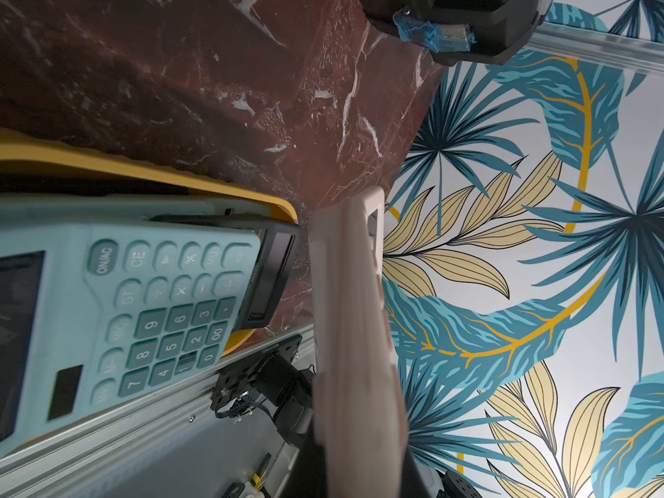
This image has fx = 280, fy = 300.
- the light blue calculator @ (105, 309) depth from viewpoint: 157mm
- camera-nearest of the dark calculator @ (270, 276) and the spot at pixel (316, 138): the dark calculator @ (270, 276)
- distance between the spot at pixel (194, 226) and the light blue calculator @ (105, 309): 60mm
